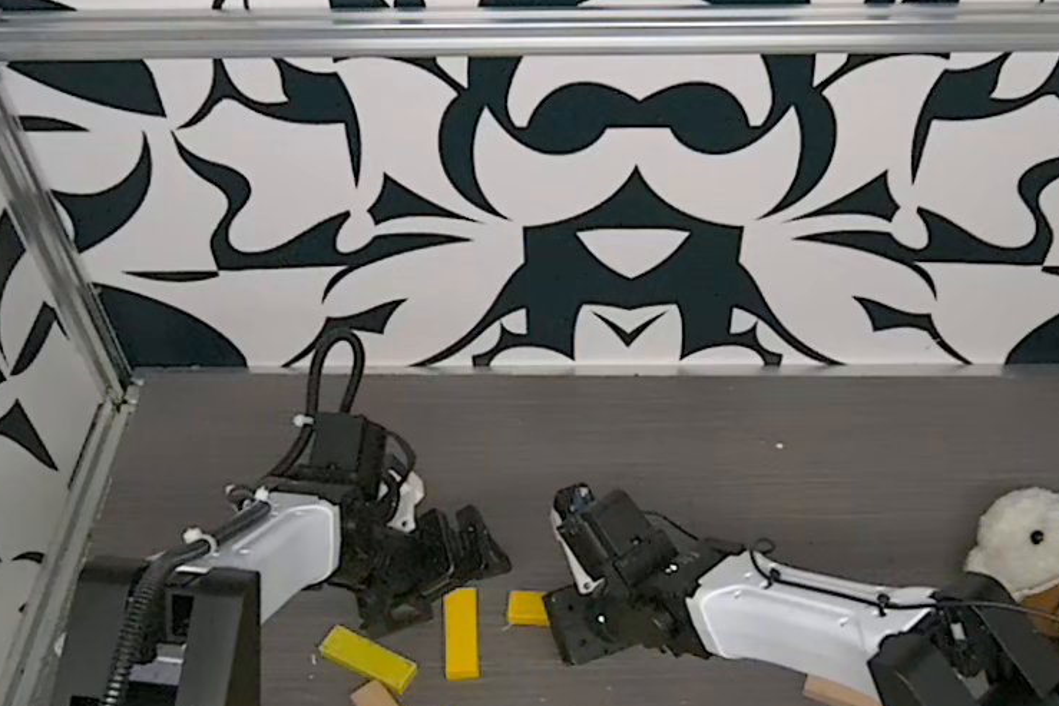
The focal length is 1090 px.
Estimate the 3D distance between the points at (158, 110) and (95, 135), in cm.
7.5
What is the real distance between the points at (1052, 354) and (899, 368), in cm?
18.1
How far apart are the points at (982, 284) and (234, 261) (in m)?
0.807
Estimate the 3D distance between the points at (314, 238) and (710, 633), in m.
0.651
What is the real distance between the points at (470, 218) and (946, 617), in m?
0.692
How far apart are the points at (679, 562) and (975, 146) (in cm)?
57.1
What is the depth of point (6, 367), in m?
1.064
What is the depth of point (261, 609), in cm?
64.5
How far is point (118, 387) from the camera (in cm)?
125.1
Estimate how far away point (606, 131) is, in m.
1.047
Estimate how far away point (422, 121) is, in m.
1.035
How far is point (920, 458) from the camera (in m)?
1.267
